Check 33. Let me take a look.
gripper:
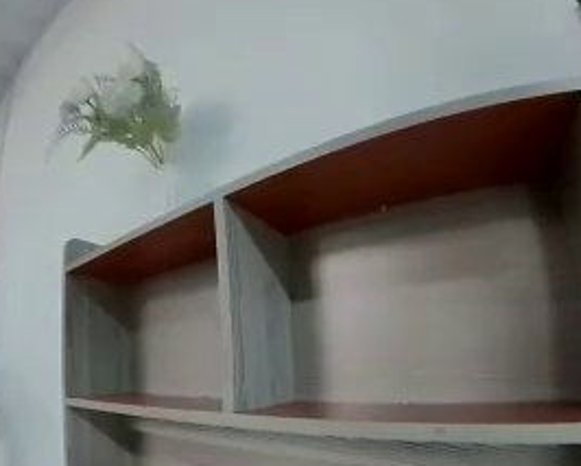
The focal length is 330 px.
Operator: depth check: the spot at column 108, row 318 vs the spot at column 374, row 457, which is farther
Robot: the spot at column 108, row 318
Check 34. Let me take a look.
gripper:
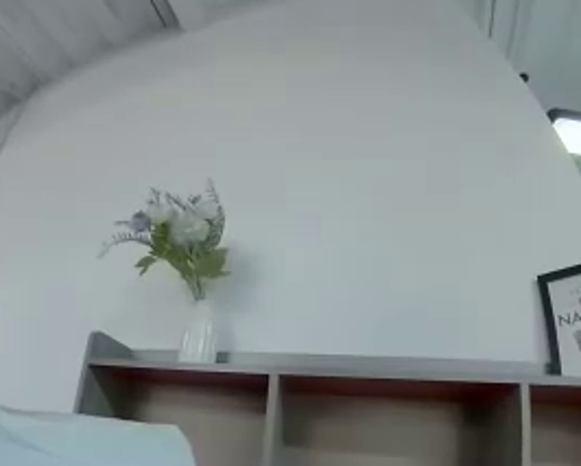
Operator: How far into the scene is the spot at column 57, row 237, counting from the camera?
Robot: about 0.834 m
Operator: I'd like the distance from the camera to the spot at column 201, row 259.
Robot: about 0.568 m
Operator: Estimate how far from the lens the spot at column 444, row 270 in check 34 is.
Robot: about 0.634 m
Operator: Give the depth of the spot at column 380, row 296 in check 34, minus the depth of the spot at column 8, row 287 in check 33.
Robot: -0.291 m
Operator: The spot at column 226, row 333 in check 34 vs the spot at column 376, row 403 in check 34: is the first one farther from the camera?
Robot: yes
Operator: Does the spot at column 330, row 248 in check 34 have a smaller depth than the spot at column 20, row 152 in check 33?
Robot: yes
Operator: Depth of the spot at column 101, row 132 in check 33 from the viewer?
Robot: about 0.474 m
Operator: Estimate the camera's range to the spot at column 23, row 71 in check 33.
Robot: about 1.496 m
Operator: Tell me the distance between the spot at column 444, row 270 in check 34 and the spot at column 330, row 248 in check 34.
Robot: about 0.209 m
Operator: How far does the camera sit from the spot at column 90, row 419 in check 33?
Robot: about 0.394 m
